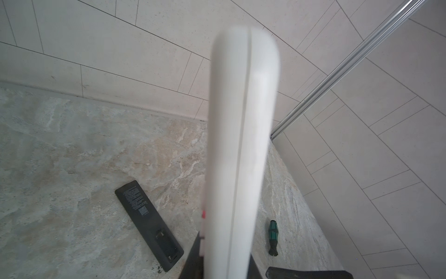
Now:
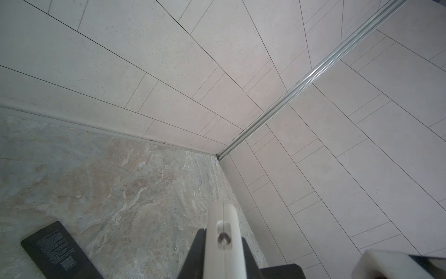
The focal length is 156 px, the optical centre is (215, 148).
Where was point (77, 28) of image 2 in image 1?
[135, 22]
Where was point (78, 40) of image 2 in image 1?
[136, 34]
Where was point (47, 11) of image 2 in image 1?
[114, 14]
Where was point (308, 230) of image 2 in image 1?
[396, 220]
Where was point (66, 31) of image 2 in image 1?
[127, 28]
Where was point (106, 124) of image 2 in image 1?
[165, 108]
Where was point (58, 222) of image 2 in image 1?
[136, 181]
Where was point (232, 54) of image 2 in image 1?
[280, 7]
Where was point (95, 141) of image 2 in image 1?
[157, 121]
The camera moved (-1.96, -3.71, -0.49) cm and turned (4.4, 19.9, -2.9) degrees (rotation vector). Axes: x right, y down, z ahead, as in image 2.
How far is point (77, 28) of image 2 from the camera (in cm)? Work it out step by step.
In image 1: (135, 22)
Lens distortion: small, but non-square pixels can throw off triangulation
Depth by eye ≈ 28.9 cm
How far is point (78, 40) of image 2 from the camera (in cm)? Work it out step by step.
In image 1: (136, 34)
Lens distortion: small, but non-square pixels can throw off triangulation
Depth by eye ≈ 30.2 cm
